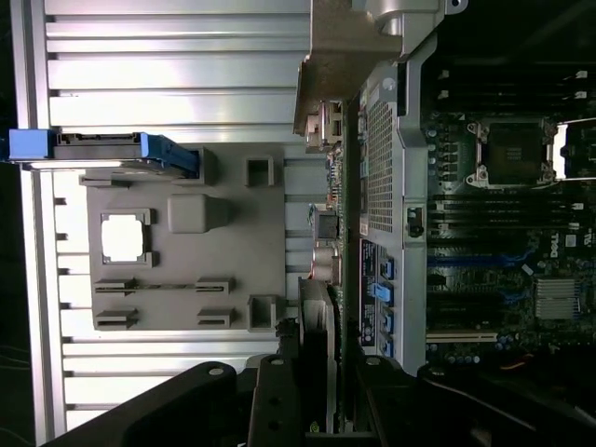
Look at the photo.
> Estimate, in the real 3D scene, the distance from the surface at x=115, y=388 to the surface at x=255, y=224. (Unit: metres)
0.255
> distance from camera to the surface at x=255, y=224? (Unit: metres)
0.410
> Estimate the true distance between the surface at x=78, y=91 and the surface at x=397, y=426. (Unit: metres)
0.466
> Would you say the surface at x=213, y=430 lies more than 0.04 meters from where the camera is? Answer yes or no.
Yes
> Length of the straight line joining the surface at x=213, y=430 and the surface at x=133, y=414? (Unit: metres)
0.025
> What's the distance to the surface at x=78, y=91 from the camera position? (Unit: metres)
0.407
